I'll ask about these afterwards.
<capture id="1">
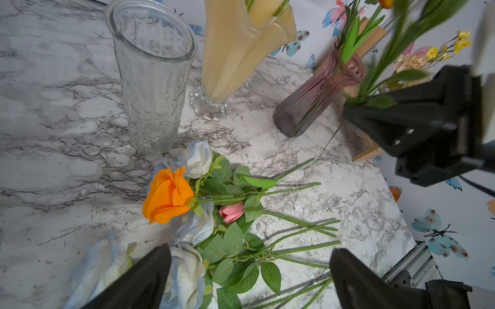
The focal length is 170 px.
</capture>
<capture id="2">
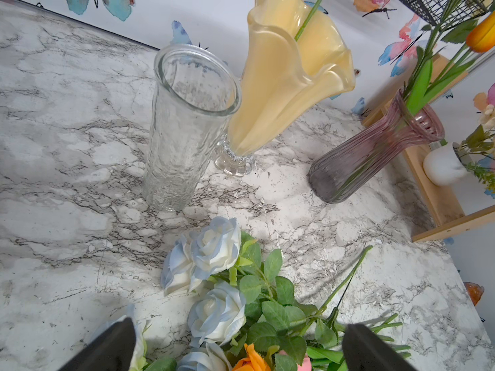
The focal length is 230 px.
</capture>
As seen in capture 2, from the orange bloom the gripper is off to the left.
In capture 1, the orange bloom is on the left.
